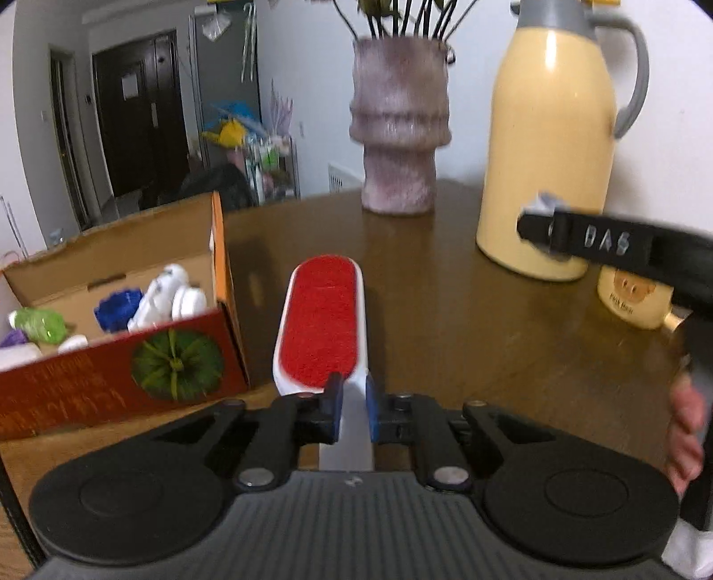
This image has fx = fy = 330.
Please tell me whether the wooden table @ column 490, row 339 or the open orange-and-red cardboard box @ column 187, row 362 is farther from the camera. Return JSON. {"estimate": "wooden table"}
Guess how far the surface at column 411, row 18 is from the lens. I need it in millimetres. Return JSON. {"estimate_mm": 288}
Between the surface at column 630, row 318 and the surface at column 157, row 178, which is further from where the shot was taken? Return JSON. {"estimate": "surface at column 157, row 178"}
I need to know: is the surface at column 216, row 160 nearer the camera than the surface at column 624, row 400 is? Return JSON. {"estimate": false}
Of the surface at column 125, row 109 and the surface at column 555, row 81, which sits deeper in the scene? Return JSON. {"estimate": "surface at column 125, row 109"}
